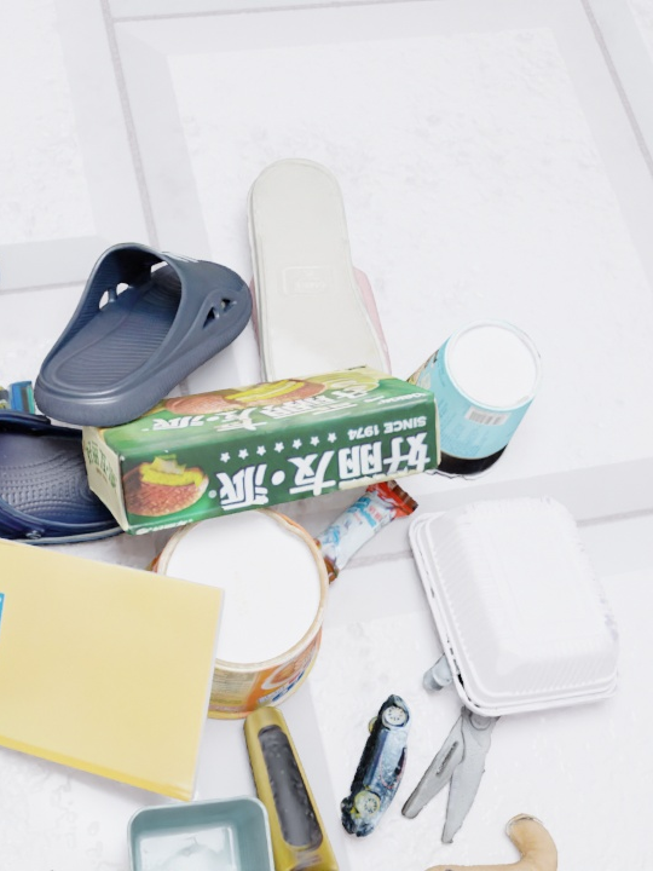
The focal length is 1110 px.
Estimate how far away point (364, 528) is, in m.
0.88
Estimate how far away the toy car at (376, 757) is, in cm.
81.1
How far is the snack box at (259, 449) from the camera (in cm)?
80.8
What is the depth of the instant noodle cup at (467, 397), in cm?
89.9
